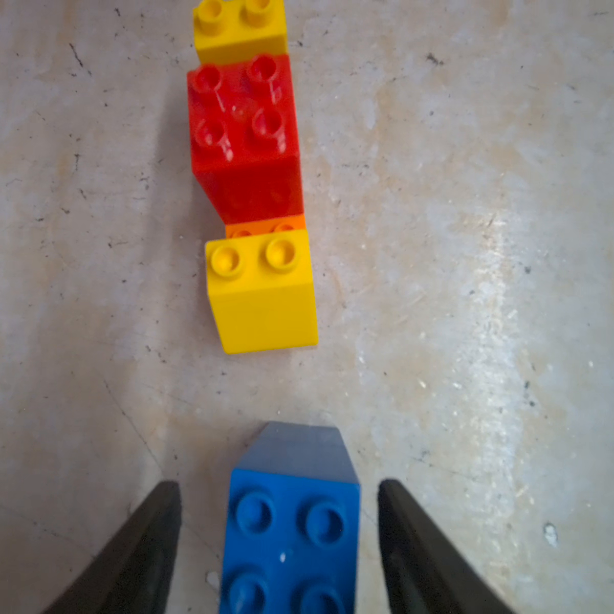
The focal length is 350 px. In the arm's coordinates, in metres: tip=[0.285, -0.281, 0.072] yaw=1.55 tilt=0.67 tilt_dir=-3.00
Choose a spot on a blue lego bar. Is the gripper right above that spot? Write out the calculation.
Blue lego bar: at (288, 542)
Going straight down, the gripper lands at: (275, 498)
Error right in the picture ≈ 0.005 m
Error up in the picture ≈ -0.002 m
Picture right, in the arm's axes = (cos(yaw), sin(yaw)) = (cos(1.55), sin(1.55)) = (0.021, 1.000)
Picture up, in the arm's axes = (-sin(yaw), cos(yaw)) = (-1.000, 0.021)
Move = error right × picture right + error up × picture up = 0.005 × (0.021, 1.000) + (-0.002) × (-1.000, 0.021) = (0.002, 0.005) m
Goal = tip + move = (0.285, -0.281) + (0.002, 0.005) = (0.287, -0.276) m
Length of the move = √(0.002² + 0.005²) = 0.005 m
Lined up (within 0.02 m)? 0.005 < 0.02, so yes
